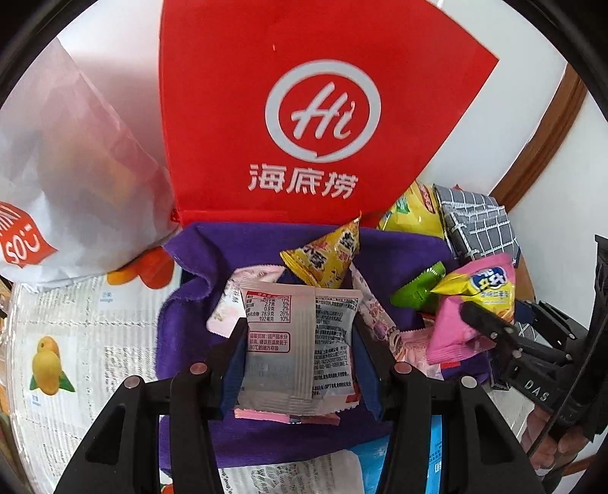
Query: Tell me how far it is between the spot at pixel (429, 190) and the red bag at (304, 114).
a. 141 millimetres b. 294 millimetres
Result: b
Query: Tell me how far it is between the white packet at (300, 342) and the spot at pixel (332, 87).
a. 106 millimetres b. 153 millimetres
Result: b
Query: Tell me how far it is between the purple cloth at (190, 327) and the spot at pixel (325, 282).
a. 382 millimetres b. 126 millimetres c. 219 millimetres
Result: b
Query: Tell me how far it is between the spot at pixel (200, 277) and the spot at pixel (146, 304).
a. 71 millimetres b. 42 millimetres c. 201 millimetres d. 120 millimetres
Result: a
